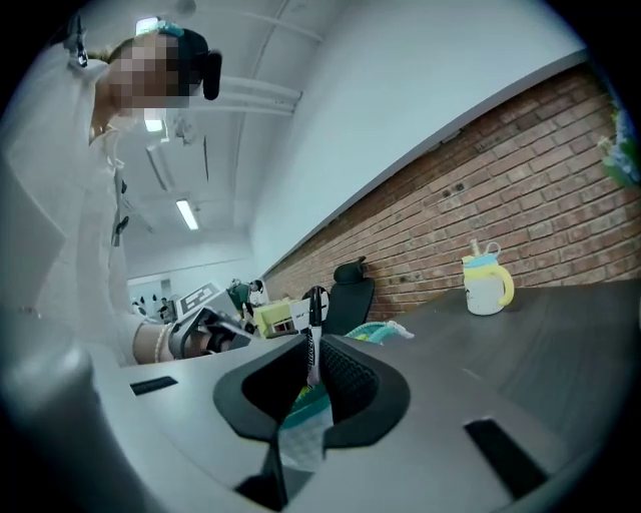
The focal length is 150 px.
Measured from the camera, the spot at (339,314) is 100.6 centimetres away.
Looking at the spot at (393,388) and the spot at (308,372), the one further back is the spot at (308,372).
The depth gap between the spot at (359,202) and the farther spot at (196,251) is 232.1 centimetres.
